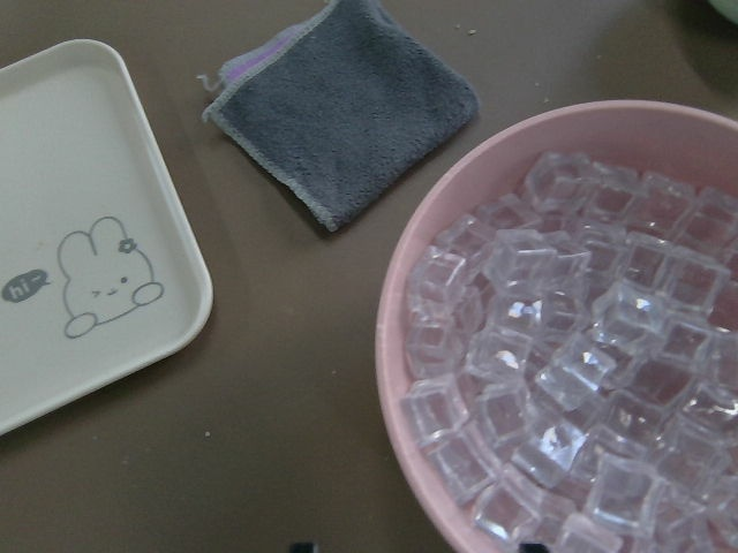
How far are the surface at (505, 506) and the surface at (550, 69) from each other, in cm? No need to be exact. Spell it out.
Twenty-six centimetres

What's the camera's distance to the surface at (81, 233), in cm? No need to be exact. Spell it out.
Thirty-two centimetres

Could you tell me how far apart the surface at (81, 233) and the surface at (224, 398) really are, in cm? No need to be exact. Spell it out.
Fourteen centimetres

